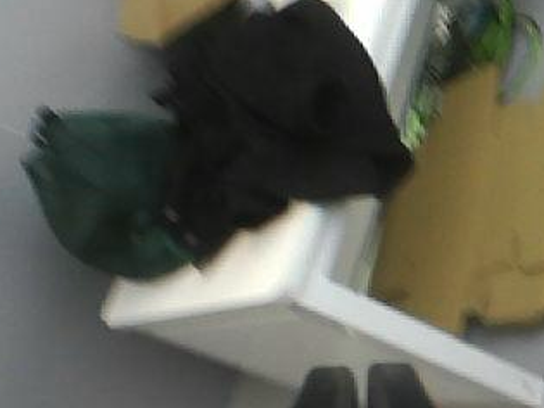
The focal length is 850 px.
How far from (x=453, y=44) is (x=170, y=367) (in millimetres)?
384

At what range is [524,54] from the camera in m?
0.672

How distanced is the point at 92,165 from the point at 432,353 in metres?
0.256

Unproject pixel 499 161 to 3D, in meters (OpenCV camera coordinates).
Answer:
(0.168, -0.031, 0.618)

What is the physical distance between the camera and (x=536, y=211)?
0.562 m

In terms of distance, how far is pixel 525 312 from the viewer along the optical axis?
532mm

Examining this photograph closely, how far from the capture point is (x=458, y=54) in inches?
28.62

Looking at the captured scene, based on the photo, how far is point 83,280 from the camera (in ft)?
2.472

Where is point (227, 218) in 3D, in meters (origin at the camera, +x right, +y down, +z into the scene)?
(-0.026, 0.009, 0.513)

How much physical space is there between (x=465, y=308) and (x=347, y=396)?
0.493 m

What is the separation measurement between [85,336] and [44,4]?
28.7 cm

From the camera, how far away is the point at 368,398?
105 millimetres

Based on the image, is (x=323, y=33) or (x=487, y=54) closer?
(x=323, y=33)

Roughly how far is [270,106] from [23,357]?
0.359 m

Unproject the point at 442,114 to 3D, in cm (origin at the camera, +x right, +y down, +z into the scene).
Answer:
(14.3, -7.5, 70.5)

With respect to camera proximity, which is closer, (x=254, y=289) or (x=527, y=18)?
(x=254, y=289)

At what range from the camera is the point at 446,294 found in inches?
23.64

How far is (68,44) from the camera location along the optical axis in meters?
0.767

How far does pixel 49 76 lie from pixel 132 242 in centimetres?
23.0

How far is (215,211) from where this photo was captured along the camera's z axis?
523mm

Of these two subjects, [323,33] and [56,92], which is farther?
[56,92]
